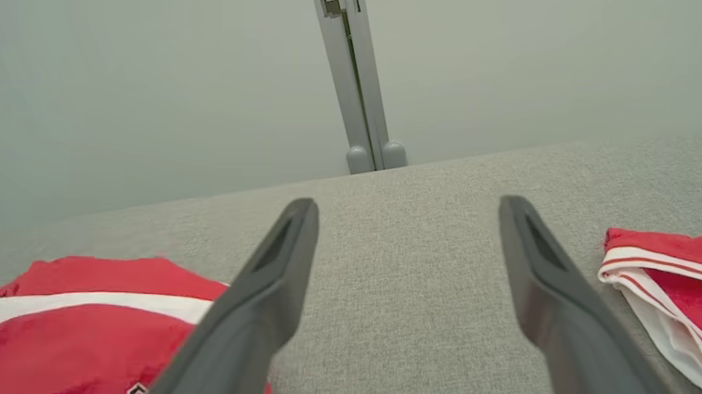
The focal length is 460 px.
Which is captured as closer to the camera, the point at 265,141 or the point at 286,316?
the point at 286,316

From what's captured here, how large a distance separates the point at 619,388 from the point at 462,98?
73.7cm

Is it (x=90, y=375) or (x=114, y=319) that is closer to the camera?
(x=90, y=375)

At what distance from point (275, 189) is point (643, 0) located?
61.2 cm

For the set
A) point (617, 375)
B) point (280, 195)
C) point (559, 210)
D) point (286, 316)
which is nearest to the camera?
point (617, 375)

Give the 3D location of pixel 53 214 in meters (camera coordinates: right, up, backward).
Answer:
(-0.590, -0.034, -0.960)

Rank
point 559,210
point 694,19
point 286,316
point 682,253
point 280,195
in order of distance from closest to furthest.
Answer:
point 286,316 < point 682,253 < point 559,210 < point 280,195 < point 694,19

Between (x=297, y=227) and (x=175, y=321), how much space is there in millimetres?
197

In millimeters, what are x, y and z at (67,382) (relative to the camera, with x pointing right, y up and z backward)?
(-134, -88, -230)

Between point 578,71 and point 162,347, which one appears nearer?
point 162,347

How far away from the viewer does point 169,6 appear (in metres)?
0.723

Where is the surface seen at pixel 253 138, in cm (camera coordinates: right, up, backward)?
(-17.2, 10.5, -83.8)

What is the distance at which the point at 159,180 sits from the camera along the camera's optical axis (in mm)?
902

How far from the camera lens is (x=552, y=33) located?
681 mm

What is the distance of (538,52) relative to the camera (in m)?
0.700

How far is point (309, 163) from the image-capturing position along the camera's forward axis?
33.79 inches

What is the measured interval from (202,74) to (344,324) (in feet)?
2.004

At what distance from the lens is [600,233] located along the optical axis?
31.8 centimetres

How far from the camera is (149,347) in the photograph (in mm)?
248

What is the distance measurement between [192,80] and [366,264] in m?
0.580

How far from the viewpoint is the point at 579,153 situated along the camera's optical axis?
1.395 ft

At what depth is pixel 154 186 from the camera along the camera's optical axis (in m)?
0.910

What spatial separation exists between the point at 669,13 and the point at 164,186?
3.015 ft
